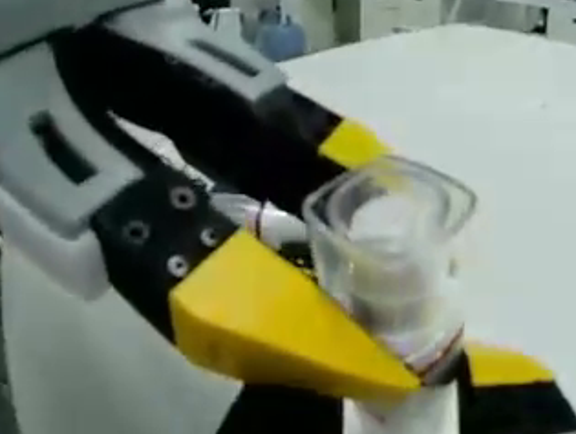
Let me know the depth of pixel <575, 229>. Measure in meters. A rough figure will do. around 0.21 m
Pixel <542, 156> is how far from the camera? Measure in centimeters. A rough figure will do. around 30 cm
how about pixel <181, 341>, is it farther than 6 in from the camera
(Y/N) N
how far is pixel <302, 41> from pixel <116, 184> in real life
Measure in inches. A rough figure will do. around 145 in
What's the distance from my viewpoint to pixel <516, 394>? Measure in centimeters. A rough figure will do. around 7 cm
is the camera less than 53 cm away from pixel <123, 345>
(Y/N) Y
